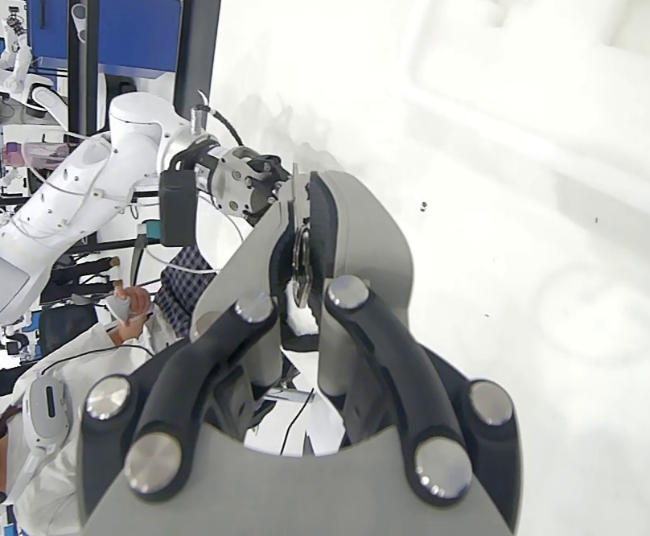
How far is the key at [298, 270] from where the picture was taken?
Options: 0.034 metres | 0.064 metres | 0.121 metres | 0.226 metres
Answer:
0.121 metres
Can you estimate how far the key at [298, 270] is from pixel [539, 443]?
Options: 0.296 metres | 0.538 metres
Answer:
0.296 metres
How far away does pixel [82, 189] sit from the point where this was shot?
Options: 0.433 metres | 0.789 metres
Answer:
0.433 metres
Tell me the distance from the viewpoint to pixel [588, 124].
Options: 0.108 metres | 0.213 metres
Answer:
0.213 metres
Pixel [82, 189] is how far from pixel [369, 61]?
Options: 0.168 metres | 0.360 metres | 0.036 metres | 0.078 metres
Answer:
0.360 metres
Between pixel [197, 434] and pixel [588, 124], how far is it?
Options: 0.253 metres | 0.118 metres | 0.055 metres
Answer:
0.253 metres
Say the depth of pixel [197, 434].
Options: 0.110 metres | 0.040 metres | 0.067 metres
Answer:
0.067 metres
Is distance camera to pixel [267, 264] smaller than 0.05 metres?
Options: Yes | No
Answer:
No
